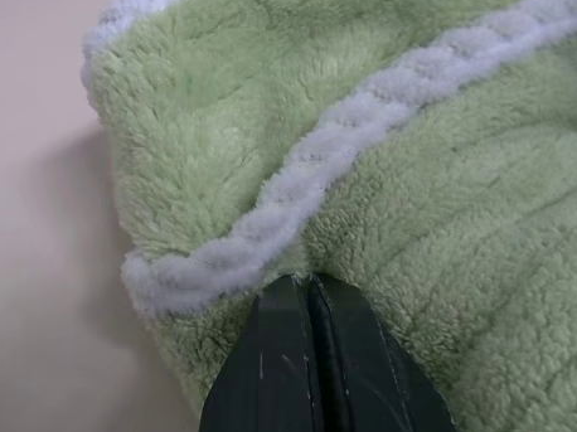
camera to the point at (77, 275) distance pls 114 millimeters.
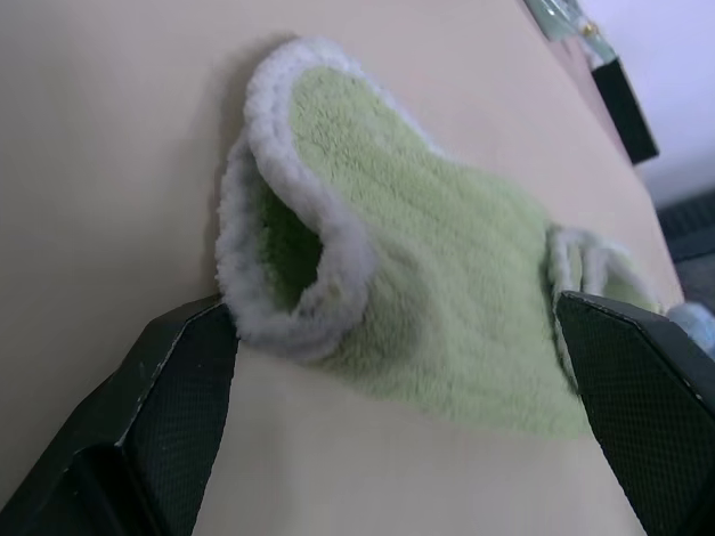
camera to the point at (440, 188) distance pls 163 millimeters.
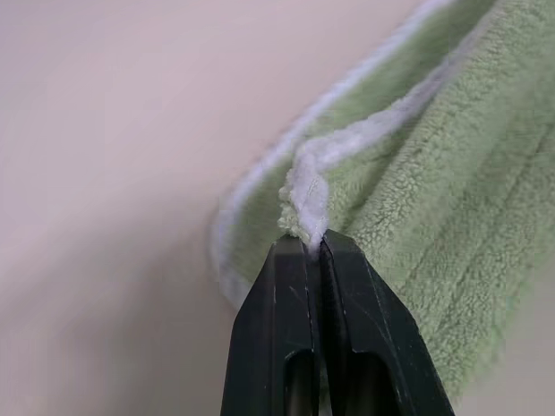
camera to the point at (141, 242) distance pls 147 millimeters.
